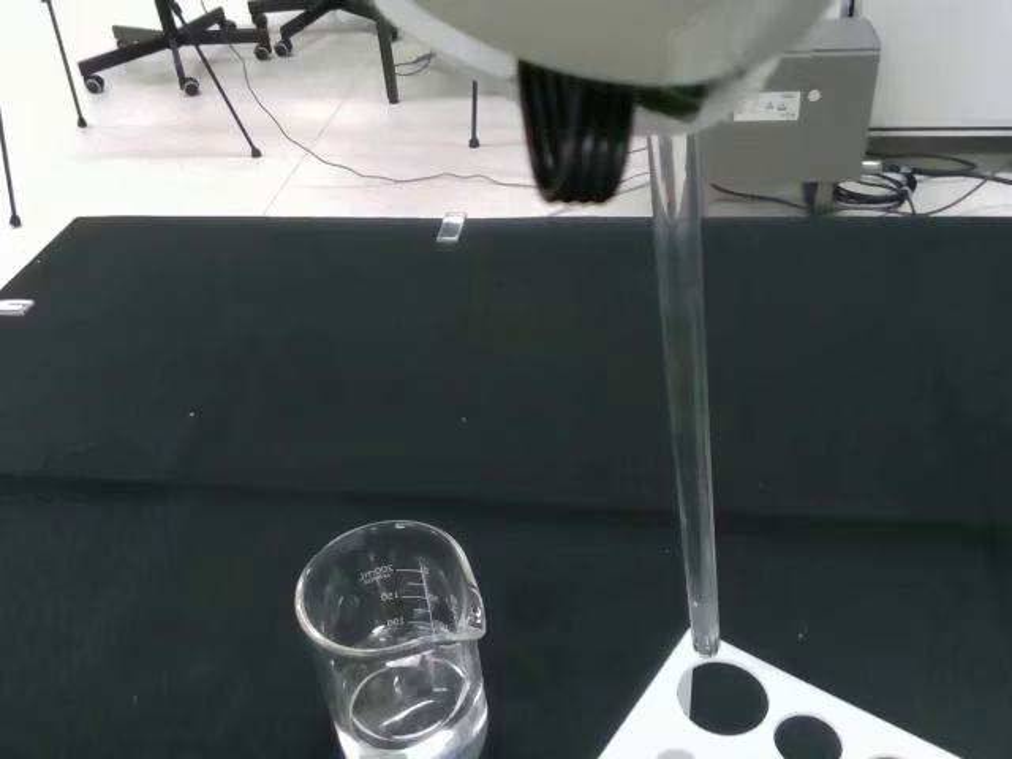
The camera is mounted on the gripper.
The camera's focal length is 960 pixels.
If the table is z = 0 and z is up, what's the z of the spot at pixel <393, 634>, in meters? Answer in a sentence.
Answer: Relative to the table, the height of the spot at pixel <393, 634> is 0.037 metres.
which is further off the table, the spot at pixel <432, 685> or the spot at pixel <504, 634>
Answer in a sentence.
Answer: Of the spot at pixel <432, 685> and the spot at pixel <504, 634>, the spot at pixel <432, 685> is higher.
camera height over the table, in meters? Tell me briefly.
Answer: The camera is 0.378 metres above the table.
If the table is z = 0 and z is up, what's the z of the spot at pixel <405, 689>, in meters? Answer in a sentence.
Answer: Measured up from the table, the spot at pixel <405, 689> is at 0.065 metres.
